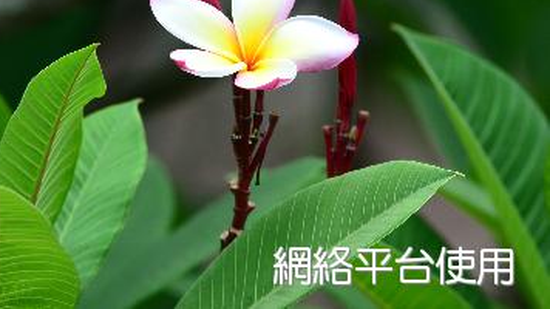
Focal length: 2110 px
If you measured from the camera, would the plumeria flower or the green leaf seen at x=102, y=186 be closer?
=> the plumeria flower
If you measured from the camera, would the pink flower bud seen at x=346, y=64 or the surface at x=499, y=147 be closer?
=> the pink flower bud seen at x=346, y=64
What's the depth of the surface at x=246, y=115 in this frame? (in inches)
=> 27.0 inches
